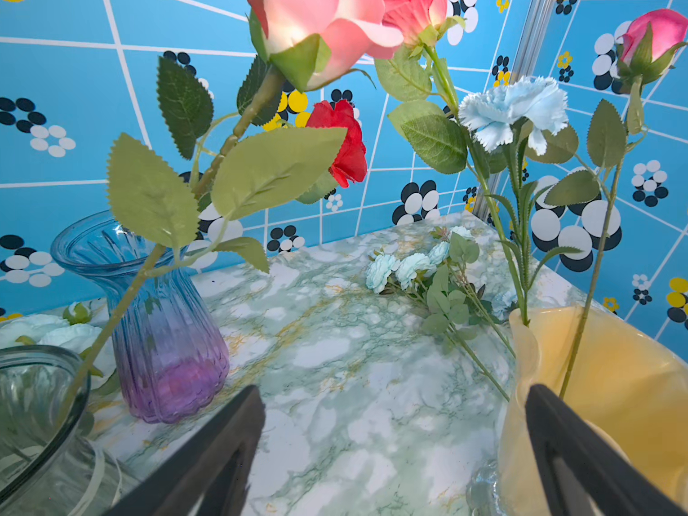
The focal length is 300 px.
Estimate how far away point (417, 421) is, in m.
0.393
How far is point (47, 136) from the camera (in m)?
0.369
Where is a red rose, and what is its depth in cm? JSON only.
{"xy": [349, 164], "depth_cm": 28.0}
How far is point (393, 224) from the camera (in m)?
0.779
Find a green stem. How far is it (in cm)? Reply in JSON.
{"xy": [583, 322], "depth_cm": 27.2}
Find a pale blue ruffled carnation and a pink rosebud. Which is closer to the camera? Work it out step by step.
Pale blue ruffled carnation: at (532, 99), depth ~ 19.4 cm
Pink rosebud: at (334, 7), depth ~ 10.8 cm
Comparison: 10.8 < 19.4
Answer: pink rosebud
